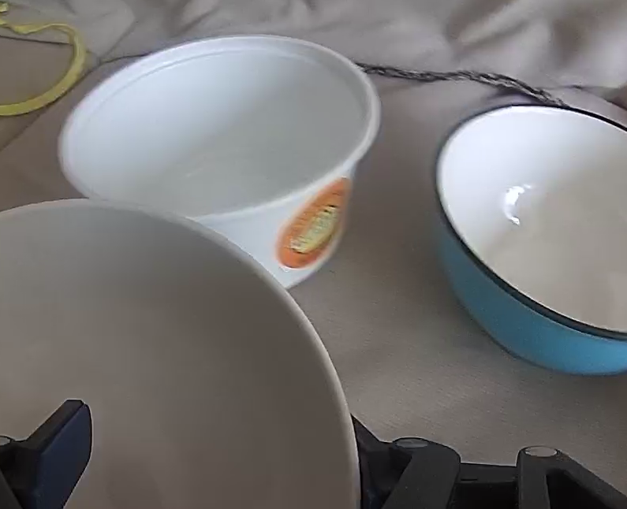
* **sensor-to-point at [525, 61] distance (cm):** 41
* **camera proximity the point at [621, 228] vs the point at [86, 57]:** point at [621, 228]
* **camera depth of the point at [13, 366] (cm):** 16
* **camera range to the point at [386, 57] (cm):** 43
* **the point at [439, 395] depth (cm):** 25
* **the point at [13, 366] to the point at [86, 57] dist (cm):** 44
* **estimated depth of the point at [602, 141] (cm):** 27
